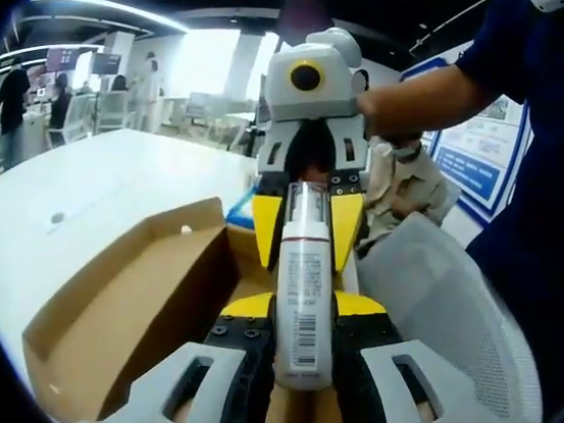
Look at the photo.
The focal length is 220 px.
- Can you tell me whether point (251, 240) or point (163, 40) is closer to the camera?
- point (251, 240)
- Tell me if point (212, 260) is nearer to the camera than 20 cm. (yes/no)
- no
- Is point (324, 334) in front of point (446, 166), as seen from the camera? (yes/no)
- yes
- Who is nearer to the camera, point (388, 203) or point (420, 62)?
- point (388, 203)
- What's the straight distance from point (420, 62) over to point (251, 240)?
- 397.3 cm
